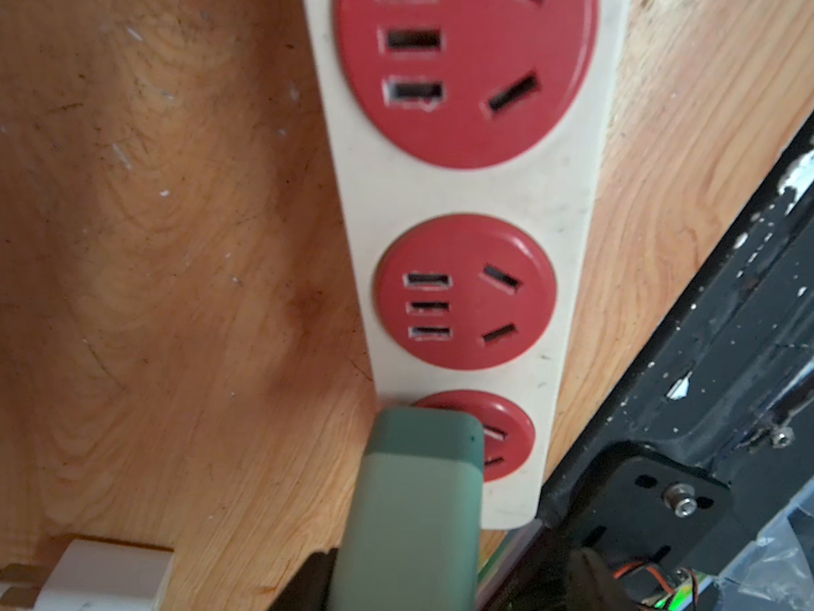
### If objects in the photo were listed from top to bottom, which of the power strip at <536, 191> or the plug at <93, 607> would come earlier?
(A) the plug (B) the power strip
(B)

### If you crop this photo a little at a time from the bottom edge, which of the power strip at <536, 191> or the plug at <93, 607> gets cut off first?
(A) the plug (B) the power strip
(A)

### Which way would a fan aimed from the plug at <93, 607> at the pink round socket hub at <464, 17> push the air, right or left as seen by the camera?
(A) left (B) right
(B)

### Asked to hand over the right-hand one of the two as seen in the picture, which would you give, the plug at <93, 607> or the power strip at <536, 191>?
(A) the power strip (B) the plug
(A)

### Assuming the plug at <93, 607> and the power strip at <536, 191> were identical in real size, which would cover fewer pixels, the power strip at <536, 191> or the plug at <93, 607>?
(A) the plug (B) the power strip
(A)

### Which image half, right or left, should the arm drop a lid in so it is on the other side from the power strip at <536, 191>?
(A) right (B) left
(B)

